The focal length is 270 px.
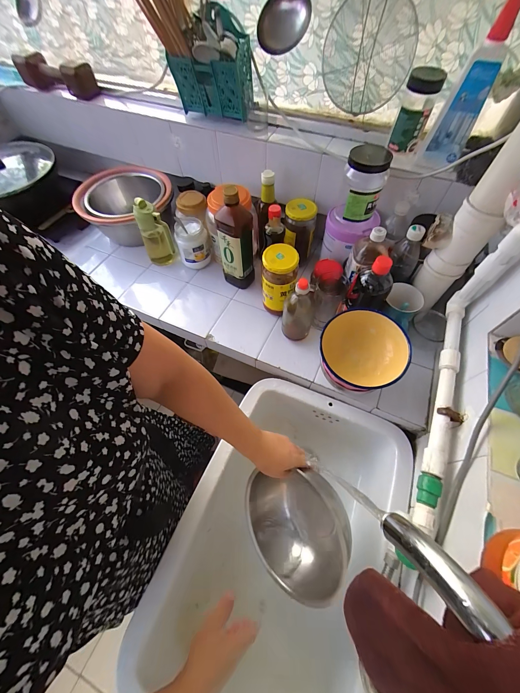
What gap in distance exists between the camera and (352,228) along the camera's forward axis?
0.627 meters

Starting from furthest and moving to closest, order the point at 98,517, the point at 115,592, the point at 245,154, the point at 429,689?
1. the point at 245,154
2. the point at 115,592
3. the point at 98,517
4. the point at 429,689

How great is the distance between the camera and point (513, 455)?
0.376 m

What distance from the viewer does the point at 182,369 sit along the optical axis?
1.187ft

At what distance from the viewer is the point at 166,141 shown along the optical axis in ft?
2.620

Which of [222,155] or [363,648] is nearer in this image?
[363,648]

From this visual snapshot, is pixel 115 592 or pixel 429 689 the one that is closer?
pixel 429 689

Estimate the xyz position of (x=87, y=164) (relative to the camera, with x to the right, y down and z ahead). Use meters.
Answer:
(-0.651, -0.688, 1.005)

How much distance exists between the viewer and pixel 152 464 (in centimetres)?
43.3

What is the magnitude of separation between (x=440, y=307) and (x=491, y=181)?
279 mm

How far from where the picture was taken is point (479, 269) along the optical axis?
503 mm

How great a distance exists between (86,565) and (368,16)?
93.4 centimetres

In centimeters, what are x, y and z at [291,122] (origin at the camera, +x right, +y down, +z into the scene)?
(8.1, -56.9, 67.6)

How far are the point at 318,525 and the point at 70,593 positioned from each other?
0.440m

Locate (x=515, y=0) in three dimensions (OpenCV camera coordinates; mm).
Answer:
(378, -513, 394)

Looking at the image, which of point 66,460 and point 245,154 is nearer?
point 66,460

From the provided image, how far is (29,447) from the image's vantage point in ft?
0.618

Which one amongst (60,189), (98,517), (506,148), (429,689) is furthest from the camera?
(60,189)

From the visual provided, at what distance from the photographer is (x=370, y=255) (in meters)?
0.594

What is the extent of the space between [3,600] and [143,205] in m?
0.763

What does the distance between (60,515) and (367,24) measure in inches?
34.71

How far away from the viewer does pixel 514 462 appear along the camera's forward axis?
372mm

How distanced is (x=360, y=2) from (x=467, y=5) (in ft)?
0.589
